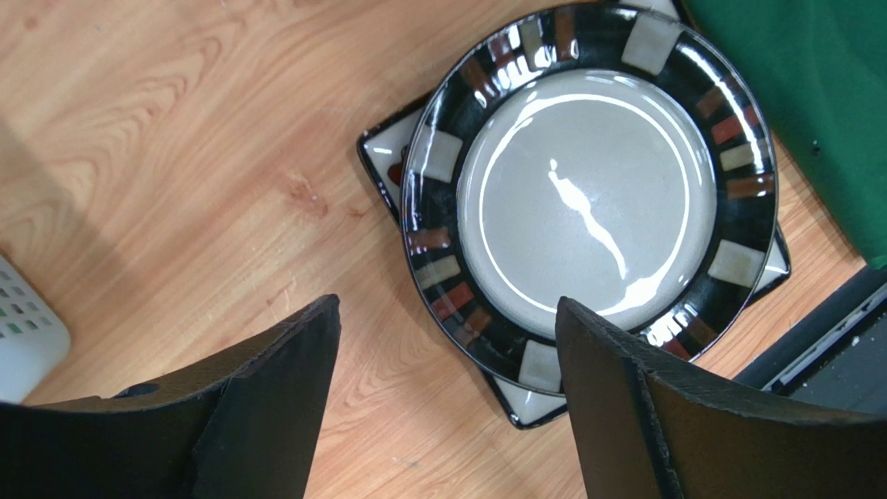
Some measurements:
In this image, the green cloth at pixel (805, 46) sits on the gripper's right.
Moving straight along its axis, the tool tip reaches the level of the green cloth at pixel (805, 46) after 18 cm.
